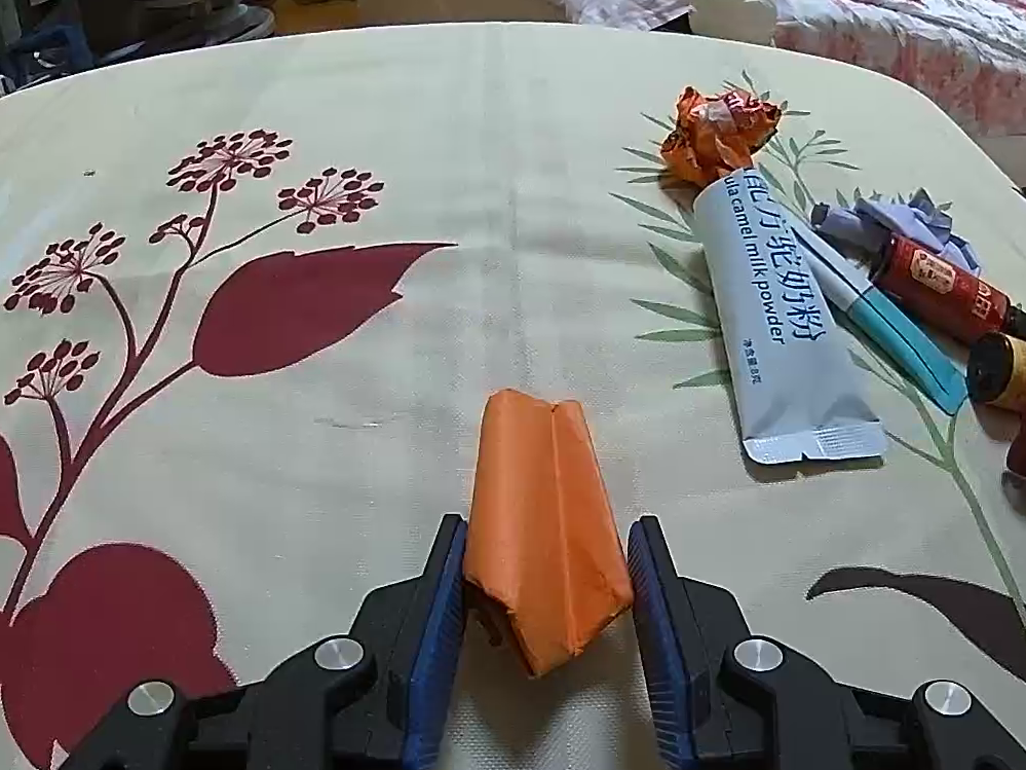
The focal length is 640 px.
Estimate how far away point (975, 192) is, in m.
0.287
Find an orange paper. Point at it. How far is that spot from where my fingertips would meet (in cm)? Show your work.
Where the fingertips would meet: pixel (551, 546), depth ≈ 13.1 cm
Orange paper: pixel (541, 544), depth ≈ 10.5 cm
Forward = object depth - fingertip depth = 10.5 - 13.1 = -2.6 cm
Right of the fingertips ≈ -0.2 cm
Down from the fingertips ≈ -0.7 cm
Distance = sqrt(forward^2 + right^2 + down^2) = sqrt((-2.6)^2 + (-0.2)^2 + (-0.7)^2) = 2.7 cm
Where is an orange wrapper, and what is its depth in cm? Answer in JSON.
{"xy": [713, 141], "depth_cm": 21.4}
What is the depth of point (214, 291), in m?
0.180
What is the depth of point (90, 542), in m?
0.122
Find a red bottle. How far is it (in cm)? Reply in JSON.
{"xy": [941, 293], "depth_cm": 18.6}
